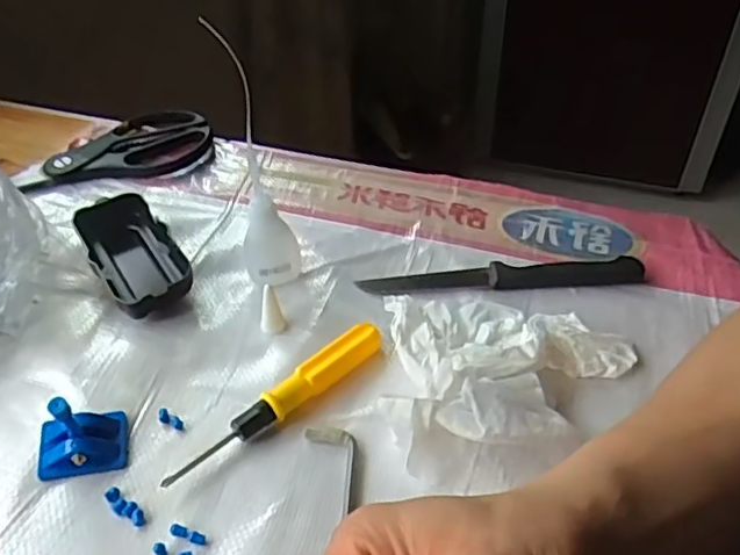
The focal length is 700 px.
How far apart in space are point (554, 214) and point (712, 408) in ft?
0.761

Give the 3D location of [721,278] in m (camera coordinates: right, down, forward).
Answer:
(0.224, 0.000, 0.461)

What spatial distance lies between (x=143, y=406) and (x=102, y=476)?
0.046 m

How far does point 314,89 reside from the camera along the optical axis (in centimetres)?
183.9

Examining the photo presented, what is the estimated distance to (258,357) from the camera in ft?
1.384

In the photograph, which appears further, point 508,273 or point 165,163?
point 165,163

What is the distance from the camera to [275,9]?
62.67 inches

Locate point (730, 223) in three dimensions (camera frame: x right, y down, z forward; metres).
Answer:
(0.976, -0.147, 1.967)

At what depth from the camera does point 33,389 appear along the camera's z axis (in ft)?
1.286

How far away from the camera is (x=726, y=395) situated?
30.8cm

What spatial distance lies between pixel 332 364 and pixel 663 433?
0.171m

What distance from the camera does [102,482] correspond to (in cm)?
35.2

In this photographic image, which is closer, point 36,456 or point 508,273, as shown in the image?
point 36,456

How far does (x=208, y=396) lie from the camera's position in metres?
0.392

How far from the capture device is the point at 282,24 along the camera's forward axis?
5.403ft

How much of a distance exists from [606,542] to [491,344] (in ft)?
0.516

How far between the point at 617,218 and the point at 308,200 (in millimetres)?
221

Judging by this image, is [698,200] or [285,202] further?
[698,200]

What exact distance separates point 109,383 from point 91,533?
9.1cm

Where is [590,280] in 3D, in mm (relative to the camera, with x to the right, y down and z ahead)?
(141, 2, 458)

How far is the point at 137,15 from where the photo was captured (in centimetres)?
134.5

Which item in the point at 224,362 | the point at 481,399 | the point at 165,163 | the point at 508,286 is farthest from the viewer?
the point at 165,163

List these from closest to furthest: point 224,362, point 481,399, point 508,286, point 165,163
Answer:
point 481,399 < point 224,362 < point 508,286 < point 165,163
